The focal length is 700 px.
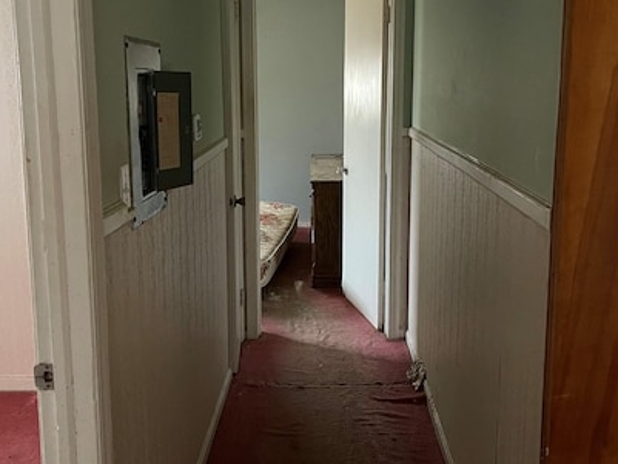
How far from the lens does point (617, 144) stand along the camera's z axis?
1.23m

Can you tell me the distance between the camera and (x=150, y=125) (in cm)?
179

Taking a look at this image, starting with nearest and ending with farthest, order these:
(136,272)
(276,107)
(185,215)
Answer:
1. (136,272)
2. (185,215)
3. (276,107)

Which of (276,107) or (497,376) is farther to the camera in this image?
(276,107)

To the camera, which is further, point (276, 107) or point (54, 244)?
point (276, 107)

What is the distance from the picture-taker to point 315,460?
282 centimetres

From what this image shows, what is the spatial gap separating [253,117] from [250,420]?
63.6 inches

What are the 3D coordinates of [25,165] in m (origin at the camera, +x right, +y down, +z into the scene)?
(-0.56, -0.13, 1.37)

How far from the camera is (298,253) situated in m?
5.93

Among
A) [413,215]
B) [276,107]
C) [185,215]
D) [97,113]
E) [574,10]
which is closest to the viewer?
[574,10]

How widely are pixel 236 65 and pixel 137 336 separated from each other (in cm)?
214

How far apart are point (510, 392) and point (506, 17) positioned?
0.97m

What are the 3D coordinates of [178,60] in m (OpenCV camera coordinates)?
(-0.43, -0.56, 2.25)

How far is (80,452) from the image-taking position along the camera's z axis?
1489 millimetres

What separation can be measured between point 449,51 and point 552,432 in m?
1.71

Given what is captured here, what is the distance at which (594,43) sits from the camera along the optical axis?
3.91ft

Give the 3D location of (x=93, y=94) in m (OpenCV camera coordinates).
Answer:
(-0.43, -0.28, 1.39)

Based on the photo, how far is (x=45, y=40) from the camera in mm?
1297

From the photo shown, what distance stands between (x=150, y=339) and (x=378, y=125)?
7.97ft

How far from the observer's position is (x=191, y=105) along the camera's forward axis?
237 centimetres

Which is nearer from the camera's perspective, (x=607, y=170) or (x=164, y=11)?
(x=607, y=170)

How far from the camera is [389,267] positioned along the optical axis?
4.09 meters

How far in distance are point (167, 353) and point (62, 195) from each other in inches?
35.1
